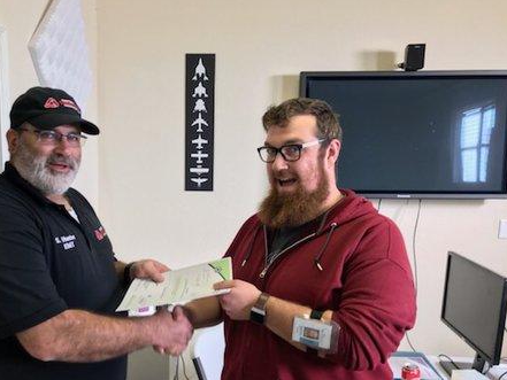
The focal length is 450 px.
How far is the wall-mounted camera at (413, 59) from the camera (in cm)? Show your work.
Endpoints: (397, 65), (424, 64)
True size ~ 15.0 cm
Apparent size = sqrt((424 - 397)**2 + (65 - 64)**2) = 27 px
Distance from the camera = focal length * true size / apparent size = 450 * 15.0 / 27 = 250.0 cm
